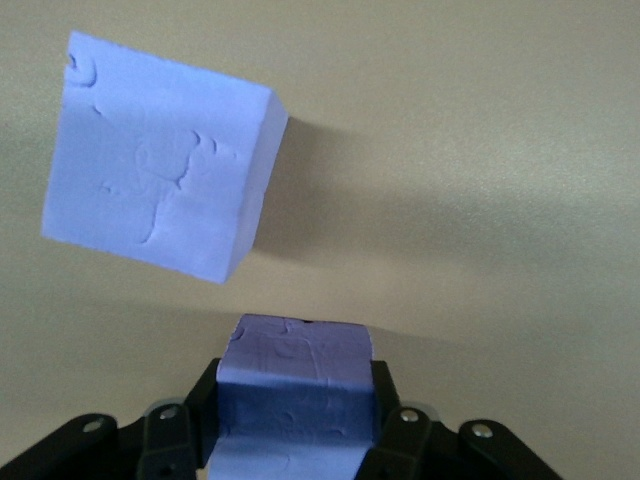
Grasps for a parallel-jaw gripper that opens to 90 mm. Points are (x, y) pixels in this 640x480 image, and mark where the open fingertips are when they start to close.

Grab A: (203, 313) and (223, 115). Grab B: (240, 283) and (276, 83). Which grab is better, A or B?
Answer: B

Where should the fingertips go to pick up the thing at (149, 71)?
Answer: [[158, 42], [210, 284]]

